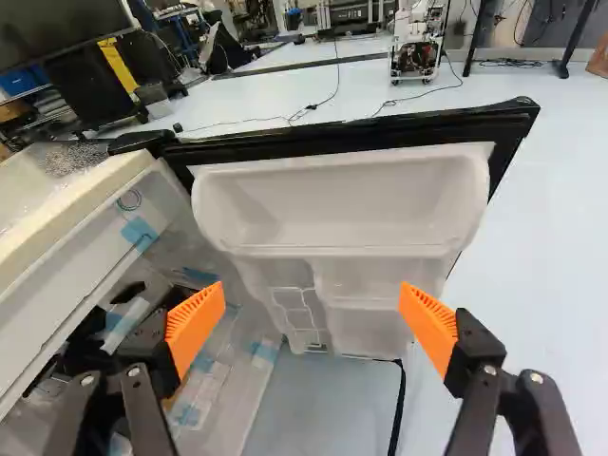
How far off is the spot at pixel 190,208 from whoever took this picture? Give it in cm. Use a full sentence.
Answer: The depth of the spot at pixel 190,208 is 40.1 cm.
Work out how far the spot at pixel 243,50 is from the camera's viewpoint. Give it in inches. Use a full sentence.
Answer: From where the picture was taken, the spot at pixel 243,50 is about 169.4 in away.
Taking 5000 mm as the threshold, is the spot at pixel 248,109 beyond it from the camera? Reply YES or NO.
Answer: NO.
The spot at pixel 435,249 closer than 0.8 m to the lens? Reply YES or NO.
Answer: YES.
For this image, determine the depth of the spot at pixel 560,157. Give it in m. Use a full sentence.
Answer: The distance from the camera to the spot at pixel 560,157 is 1.365 m.
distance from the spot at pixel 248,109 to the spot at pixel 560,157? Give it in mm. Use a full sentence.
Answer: The segment joining the spot at pixel 248,109 and the spot at pixel 560,157 has a length of 2922 mm.
